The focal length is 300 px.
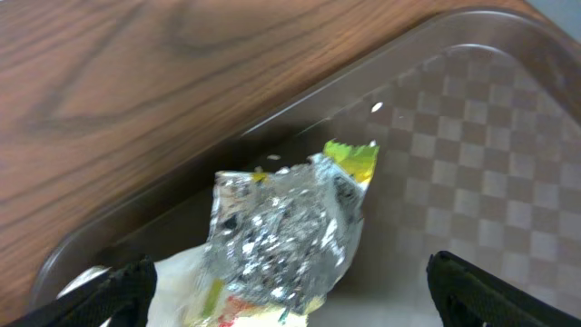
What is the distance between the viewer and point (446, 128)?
0.157 metres

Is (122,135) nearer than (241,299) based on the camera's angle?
No

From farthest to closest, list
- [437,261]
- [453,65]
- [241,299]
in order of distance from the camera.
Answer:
[453,65] → [241,299] → [437,261]

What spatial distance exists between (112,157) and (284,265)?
12.3 centimetres

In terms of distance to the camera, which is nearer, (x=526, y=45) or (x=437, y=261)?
(x=437, y=261)

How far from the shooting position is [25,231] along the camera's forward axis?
15.9cm

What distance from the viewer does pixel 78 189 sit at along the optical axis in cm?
16.4

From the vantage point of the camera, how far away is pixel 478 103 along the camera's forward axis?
160mm

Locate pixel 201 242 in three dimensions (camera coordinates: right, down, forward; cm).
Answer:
(-4.6, 4.0, 14.9)

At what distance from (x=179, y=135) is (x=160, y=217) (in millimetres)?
47

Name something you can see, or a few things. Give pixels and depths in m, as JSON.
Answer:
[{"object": "green-and-silver foil wrapper", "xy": [282, 226], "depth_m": 0.110}]

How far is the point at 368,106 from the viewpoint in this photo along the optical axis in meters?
0.163

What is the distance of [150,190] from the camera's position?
6.24 inches

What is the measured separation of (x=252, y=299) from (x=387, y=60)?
0.469 feet

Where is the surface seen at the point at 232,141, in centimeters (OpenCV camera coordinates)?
(-3.2, -1.2, 16.0)

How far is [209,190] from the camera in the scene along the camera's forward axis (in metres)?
0.156

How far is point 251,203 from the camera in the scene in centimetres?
12.0

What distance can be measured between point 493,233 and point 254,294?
0.386 feet
